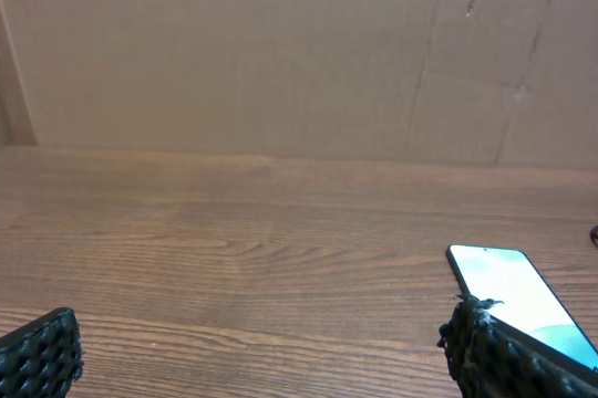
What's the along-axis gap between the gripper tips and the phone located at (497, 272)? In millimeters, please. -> Approx. 208 millimeters.
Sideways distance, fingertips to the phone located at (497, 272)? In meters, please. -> Right by 0.236 meters.
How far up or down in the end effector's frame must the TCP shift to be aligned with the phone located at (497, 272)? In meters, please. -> Down by 0.142 meters.
